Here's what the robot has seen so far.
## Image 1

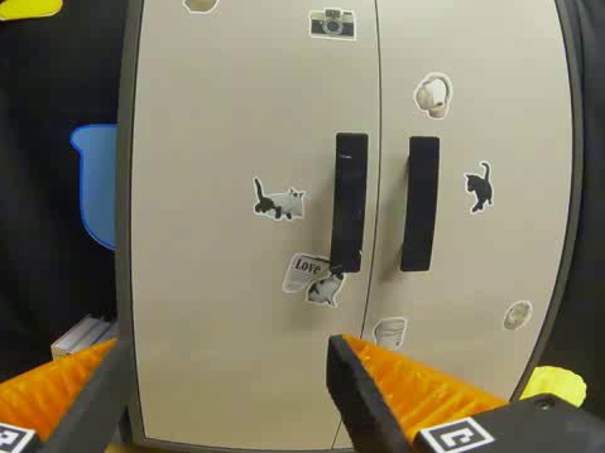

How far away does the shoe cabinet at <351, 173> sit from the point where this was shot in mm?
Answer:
Roughly 362 mm.
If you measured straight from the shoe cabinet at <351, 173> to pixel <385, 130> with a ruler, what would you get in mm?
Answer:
Roughly 72 mm.
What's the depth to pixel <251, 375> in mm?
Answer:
Roughly 446 mm.
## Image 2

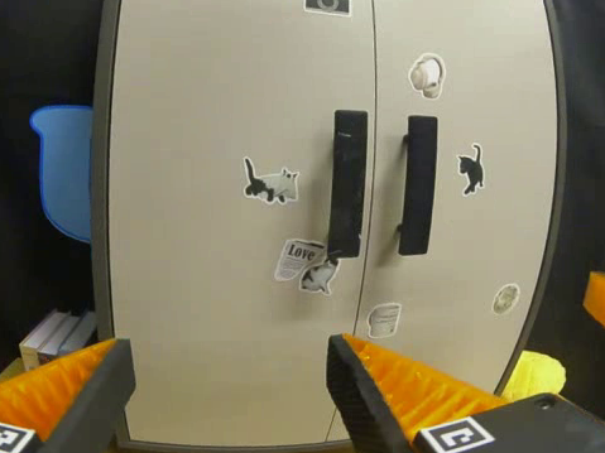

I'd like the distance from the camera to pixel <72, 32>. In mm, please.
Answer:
Roughly 612 mm.
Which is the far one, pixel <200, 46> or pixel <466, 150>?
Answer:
Pixel <466, 150>.
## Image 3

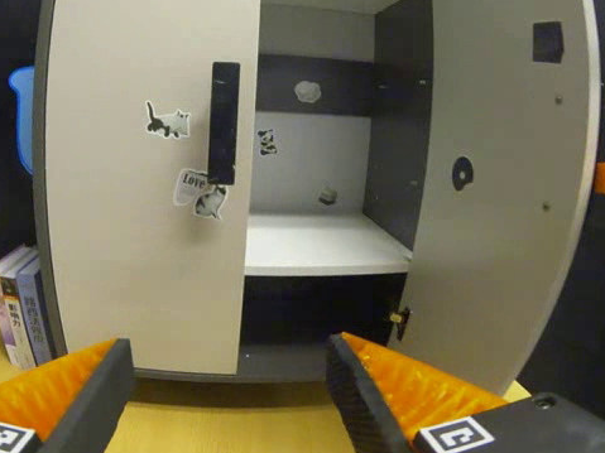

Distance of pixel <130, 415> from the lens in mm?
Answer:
Roughly 571 mm.
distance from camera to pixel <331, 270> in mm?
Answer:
Roughly 549 mm.
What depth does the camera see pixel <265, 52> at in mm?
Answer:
Roughly 672 mm.
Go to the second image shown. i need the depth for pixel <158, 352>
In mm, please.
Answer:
Roughly 399 mm.
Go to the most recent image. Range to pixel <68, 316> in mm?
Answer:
Roughly 491 mm.
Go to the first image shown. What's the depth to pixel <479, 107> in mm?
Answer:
Roughly 392 mm.
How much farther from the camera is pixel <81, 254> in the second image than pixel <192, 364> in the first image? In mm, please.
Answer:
302 mm.
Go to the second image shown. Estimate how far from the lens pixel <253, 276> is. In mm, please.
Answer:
Roughly 393 mm.
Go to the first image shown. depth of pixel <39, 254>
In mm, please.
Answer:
Roughly 775 mm.
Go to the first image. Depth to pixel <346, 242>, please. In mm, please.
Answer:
Roughly 378 mm.
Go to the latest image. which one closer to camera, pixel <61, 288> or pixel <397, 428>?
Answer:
Pixel <397, 428>.
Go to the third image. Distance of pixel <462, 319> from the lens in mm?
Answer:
Roughly 437 mm.
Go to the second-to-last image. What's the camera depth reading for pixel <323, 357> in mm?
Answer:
Roughly 437 mm.
